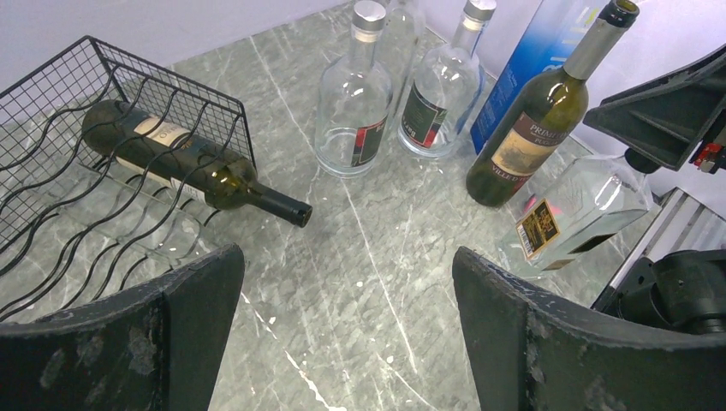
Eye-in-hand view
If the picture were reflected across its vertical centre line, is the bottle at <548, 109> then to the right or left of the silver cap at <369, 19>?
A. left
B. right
A. left

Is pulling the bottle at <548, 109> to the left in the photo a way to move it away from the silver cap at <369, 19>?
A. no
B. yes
A. no

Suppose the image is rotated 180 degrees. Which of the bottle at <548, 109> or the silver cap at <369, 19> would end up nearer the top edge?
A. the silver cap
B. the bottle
B. the bottle

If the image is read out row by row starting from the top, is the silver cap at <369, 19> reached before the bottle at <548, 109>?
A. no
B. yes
B. yes

